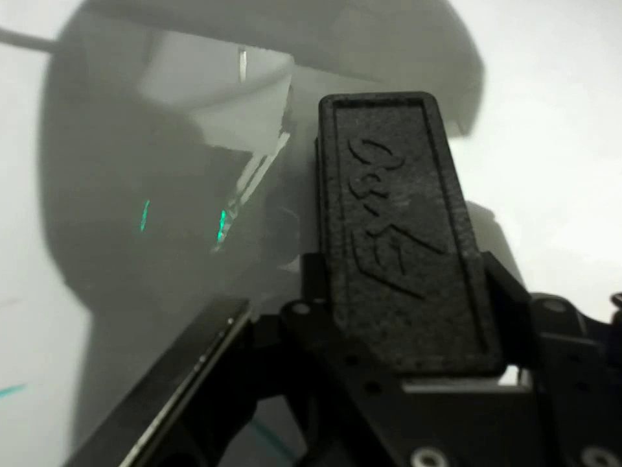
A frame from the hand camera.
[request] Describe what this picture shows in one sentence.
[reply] A black robot gripper is at a dark block with raised lettering, over a pale glossy surface with shadows and a few green marks.
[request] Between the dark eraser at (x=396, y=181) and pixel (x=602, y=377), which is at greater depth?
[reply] the dark eraser at (x=396, y=181)
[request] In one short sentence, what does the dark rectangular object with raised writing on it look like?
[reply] It looks like a whiteboard eraser.
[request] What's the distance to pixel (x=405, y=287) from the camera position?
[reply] 14 centimetres
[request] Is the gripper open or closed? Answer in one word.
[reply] Open
